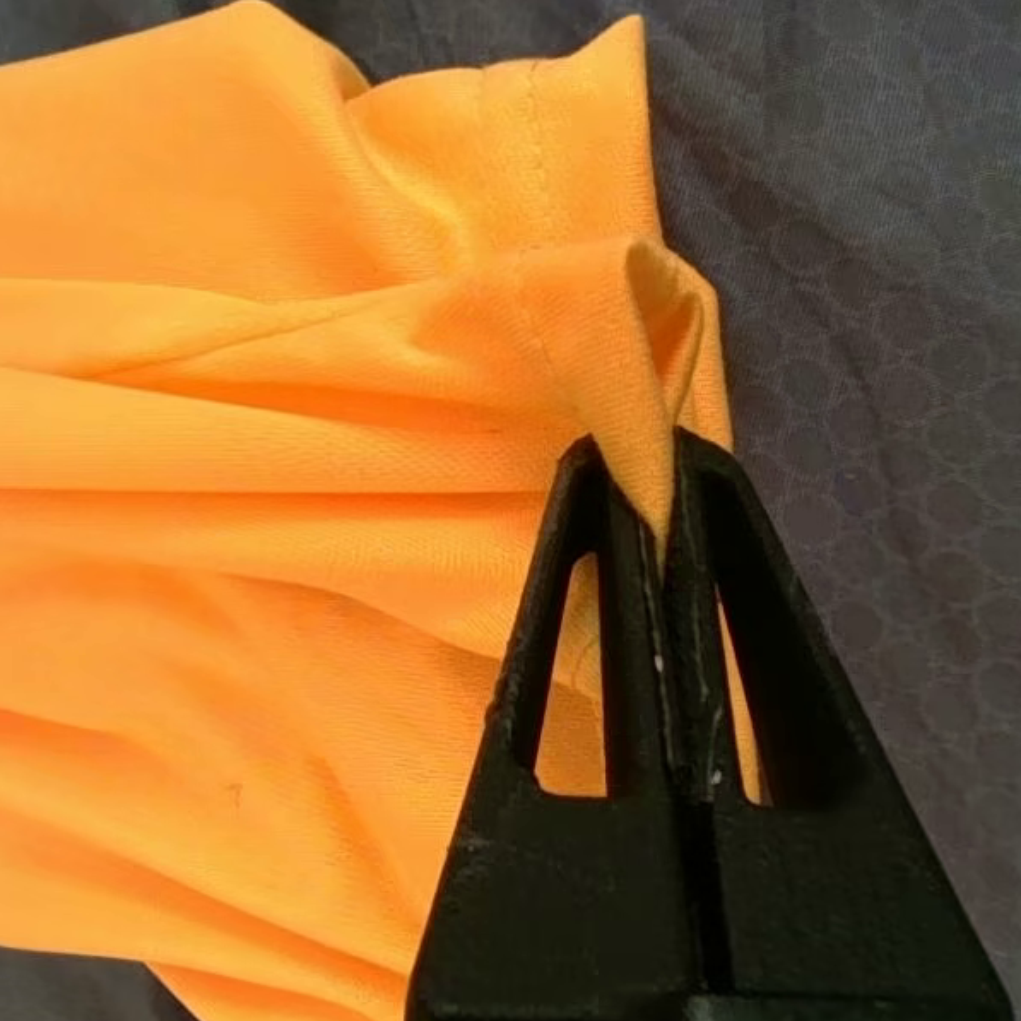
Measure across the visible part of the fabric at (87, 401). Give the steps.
Physical size ≈ 14.6 cm
Opposite edges: (87, 50), (87, 951)
Apparent size = 951 − 50 = 901 px
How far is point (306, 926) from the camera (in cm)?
16.9
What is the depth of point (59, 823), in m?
0.186
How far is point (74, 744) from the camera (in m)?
0.185
